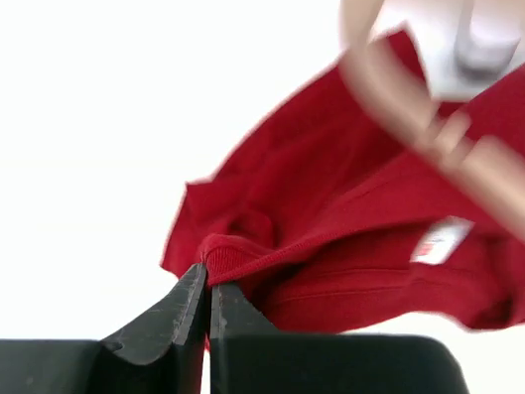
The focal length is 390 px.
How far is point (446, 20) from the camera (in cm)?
27.0
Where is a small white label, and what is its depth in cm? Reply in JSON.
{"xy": [447, 233], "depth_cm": 18.5}
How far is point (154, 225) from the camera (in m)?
0.326
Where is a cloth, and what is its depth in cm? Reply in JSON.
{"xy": [317, 193], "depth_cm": 27.8}
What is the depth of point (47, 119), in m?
0.337
